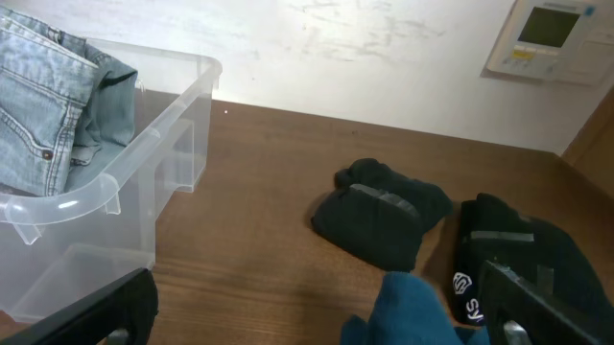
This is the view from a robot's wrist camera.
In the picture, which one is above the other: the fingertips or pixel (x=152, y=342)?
In the picture, the fingertips are above pixel (x=152, y=342).
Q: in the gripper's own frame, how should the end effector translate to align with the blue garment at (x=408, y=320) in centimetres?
It needs 5.2 cm right and 6.2 cm down.
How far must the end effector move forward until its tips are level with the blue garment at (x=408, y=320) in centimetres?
3.9 cm.
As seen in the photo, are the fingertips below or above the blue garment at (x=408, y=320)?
In the photo, the fingertips are above the blue garment at (x=408, y=320).
